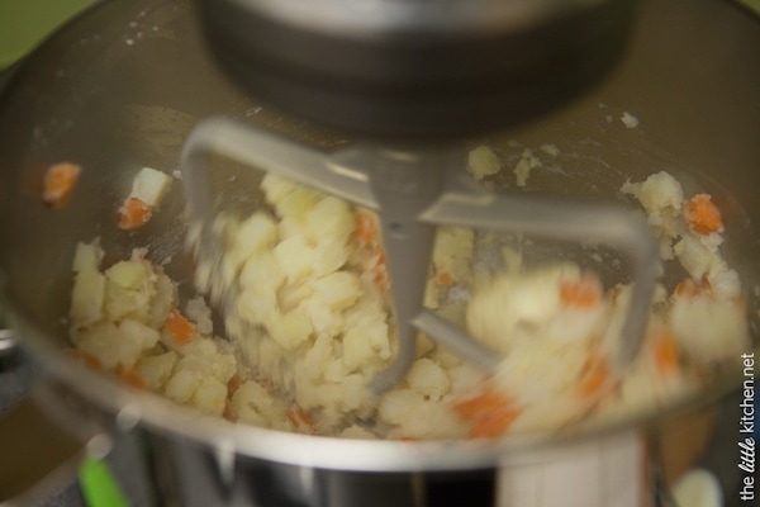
camera range to the diced carrot piece seen at (487, 413) (meters)	0.394
the mixer paddle attachment camera depth (meters)	0.354
the mixer paddle attachment seen at (413, 222) to the white potato chunk seen at (709, 327) straight line (meters)	0.102
the white potato chunk seen at (709, 327) distance from lens (meters)	0.405
the point at (521, 207) z distance from camera (meters)	0.353
